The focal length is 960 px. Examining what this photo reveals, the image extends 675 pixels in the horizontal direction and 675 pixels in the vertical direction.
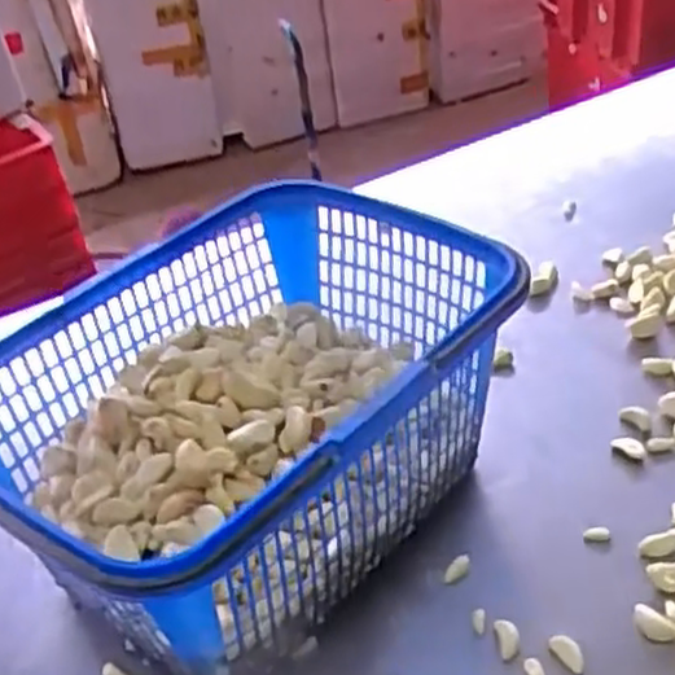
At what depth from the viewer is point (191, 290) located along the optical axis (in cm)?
70.2

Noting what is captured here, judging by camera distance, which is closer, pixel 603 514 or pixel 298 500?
pixel 298 500

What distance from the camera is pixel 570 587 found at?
1.916 ft

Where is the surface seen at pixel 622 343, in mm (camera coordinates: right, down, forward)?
(236, 5, 785)

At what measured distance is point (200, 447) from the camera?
0.588 metres

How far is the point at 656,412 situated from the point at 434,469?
19.6 centimetres

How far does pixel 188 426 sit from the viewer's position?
0.605 metres

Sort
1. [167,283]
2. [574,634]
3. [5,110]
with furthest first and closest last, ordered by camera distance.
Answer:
[5,110] → [167,283] → [574,634]

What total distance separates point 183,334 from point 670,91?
864mm

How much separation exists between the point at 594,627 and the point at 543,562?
0.062m

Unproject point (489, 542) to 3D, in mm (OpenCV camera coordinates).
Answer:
(102, 138, 633)

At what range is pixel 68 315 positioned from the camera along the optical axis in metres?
0.620

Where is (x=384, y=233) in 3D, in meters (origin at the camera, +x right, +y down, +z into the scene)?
(0.033, -0.073, 0.689)

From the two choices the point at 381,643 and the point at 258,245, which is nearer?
the point at 381,643

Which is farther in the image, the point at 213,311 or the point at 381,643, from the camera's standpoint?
the point at 213,311

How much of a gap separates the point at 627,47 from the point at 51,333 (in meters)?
2.406

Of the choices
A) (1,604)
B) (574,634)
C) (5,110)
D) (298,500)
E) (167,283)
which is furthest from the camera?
(5,110)

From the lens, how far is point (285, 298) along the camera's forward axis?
2.487 ft

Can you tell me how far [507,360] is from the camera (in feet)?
2.552

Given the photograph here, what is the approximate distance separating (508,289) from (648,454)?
0.186m

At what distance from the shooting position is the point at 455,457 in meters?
0.632

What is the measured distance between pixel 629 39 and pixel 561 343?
207.1cm

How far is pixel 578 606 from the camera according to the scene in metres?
0.570
